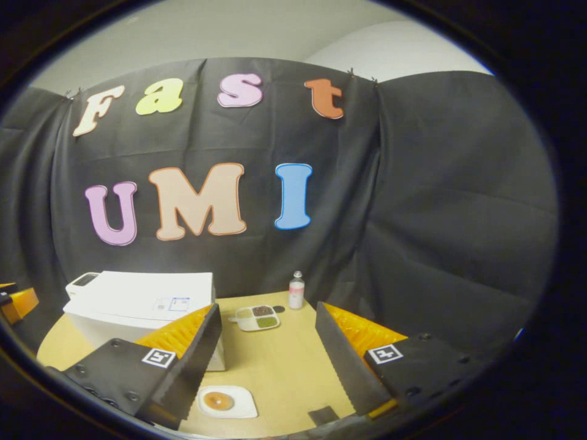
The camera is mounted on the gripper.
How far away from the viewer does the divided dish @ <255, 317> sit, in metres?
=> The camera is 0.647 m from the divided dish @ <255, 317>.
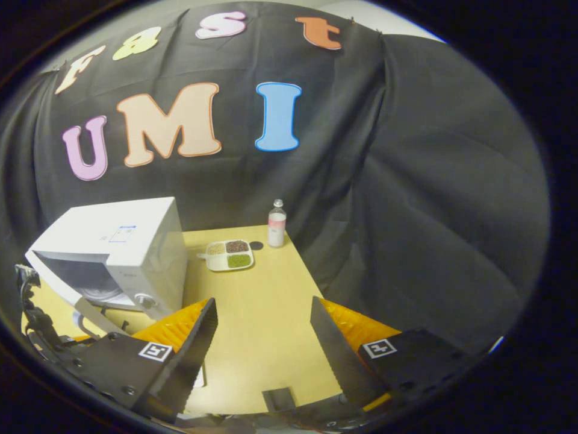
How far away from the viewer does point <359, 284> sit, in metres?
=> The camera is 0.872 m from point <359, 284>.
